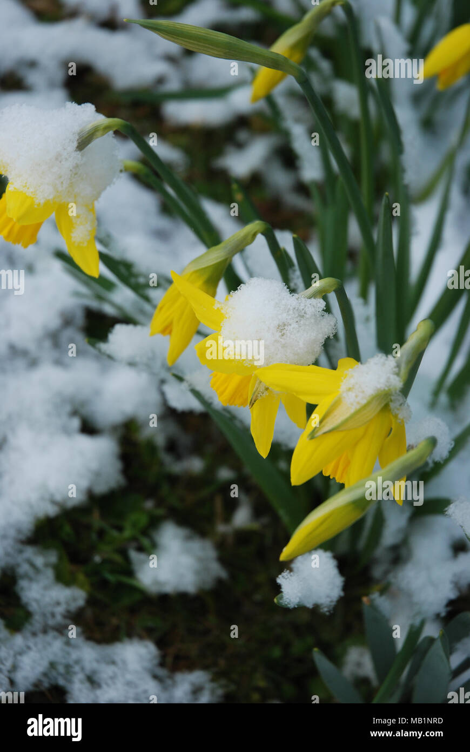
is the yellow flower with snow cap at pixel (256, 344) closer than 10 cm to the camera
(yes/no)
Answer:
no
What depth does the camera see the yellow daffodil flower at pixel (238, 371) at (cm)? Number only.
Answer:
31.0
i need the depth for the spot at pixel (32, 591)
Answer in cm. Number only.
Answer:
45.9
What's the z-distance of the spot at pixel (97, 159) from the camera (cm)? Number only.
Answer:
35.0
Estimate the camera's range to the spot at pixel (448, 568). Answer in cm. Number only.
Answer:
45.1
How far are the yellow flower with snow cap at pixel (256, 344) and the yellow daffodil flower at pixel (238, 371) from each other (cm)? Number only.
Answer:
1.3
